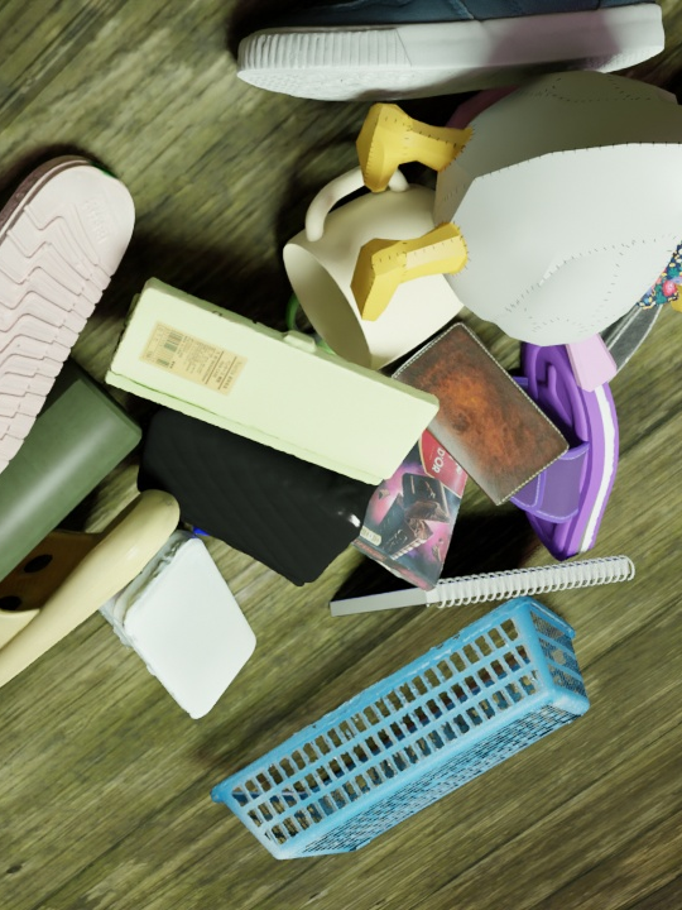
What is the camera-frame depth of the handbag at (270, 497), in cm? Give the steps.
Edge pixels: (140, 458), (357, 537)
True size parallel to the image plane ~ 15.8 cm
Size in the image = sqrt((357 - 140)**2 + (537 - 458)**2) = 231 px
Focal length ~ 1160 px
Distance = focal length * true size / size in the image = 1160 * 15.8 / 231 = 79.3 cm
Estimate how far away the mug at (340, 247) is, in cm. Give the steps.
Edge pixels: (329, 183), (422, 343)
True size parallel to the image plane ~ 11.5 cm
Size in the image = sqrt((422 - 329)**2 + (343 - 183)**2) = 185 px
Distance = focal length * true size / size in the image = 1160 * 11.5 / 185 = 72.1 cm
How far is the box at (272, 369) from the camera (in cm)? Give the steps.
Edge pixels: (125, 327), (419, 440)
True size parallel to the image plane ~ 19.3 cm
Size in the image = sqrt((419 - 125)**2 + (440 - 327)**2) = 315 px
Distance = focal length * true size / size in the image = 1160 * 19.3 / 315 = 71.1 cm
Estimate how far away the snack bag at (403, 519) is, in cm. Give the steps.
Edge pixels: (438, 441), (388, 570)
True size parallel to the image plane ~ 10.1 cm
Size in the image = sqrt((438 - 388)**2 + (570 - 441)**2) = 138 px
Distance = focal length * true size / size in the image = 1160 * 10.1 / 138 = 84.9 cm
